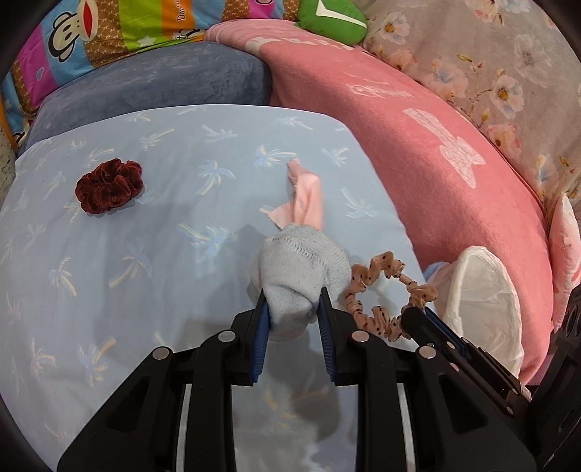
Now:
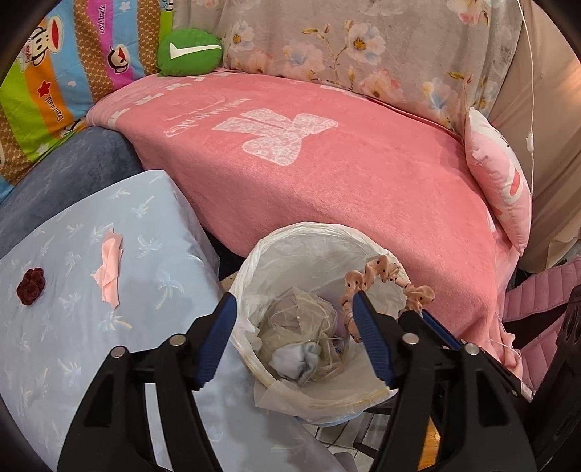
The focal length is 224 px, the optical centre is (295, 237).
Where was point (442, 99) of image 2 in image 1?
[546, 174]
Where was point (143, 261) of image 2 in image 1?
[355, 223]
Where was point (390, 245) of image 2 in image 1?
[518, 289]
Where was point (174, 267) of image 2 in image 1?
[395, 246]
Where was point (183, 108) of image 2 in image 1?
[353, 70]
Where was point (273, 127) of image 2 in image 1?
[448, 140]
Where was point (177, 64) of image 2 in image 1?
[320, 22]
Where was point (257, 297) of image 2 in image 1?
hidden
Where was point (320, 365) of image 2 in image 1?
hidden
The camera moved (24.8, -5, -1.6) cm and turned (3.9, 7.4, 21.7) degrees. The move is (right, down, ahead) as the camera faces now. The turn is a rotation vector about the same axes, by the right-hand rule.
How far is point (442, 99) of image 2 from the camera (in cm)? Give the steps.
Same point in image 1: (546, 174)
Lens distortion: too large to triangulate
Estimated depth ~ 58.3 cm
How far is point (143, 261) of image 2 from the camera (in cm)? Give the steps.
Same point in image 1: (355, 223)
Lens distortion: too large to triangulate
Estimated depth ~ 26.6 cm
